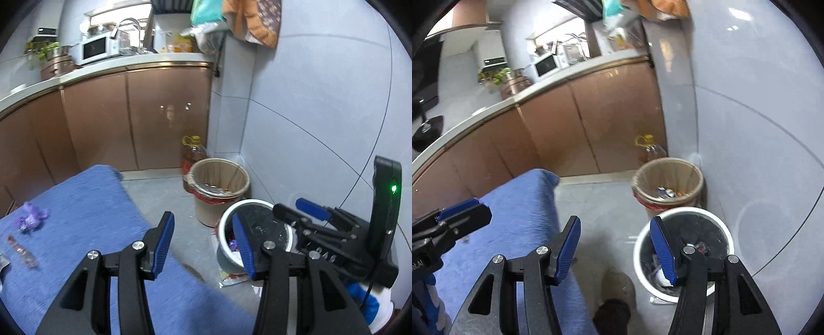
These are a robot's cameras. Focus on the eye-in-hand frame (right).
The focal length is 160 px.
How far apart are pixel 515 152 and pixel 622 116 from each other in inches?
28.14

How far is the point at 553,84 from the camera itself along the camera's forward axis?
0.746 m

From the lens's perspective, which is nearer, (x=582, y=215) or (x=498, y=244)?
(x=498, y=244)

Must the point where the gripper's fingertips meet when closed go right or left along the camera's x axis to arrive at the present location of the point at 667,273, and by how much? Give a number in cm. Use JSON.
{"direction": "right", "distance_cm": 2.7}

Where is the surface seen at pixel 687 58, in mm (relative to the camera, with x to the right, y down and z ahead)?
(272, -453, 420)

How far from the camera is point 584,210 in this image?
3.183 feet

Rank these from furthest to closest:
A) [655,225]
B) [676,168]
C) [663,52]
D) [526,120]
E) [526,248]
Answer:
[526,120], [676,168], [663,52], [526,248], [655,225]

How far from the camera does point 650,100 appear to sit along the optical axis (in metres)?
0.720

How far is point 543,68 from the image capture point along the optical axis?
3.667ft

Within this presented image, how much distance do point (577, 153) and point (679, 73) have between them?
0.776 m

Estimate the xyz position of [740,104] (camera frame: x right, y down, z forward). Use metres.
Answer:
(0.239, -0.142, 0.207)

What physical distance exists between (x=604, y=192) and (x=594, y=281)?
0.597m

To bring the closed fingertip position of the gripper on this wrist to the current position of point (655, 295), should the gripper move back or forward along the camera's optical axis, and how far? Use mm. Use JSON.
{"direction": "forward", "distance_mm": 129}

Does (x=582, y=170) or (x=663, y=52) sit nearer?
(x=663, y=52)

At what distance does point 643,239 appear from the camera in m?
0.368

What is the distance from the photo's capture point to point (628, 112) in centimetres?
78.5

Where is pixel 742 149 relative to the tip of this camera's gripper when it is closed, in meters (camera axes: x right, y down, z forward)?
(0.256, -0.096, 0.110)

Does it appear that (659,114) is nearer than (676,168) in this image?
No

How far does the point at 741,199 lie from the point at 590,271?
2.140 ft

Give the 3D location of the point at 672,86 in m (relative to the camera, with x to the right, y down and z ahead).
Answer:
(0.220, -0.362, 0.511)

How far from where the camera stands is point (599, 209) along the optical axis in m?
0.948

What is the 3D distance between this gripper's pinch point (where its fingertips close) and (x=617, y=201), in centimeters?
84.5

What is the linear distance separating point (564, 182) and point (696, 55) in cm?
118.9

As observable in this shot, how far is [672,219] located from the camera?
40.2 centimetres

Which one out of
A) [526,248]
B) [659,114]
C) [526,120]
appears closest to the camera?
[526,248]

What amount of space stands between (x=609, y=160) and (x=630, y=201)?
0.942ft

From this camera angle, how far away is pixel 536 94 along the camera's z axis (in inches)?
31.33
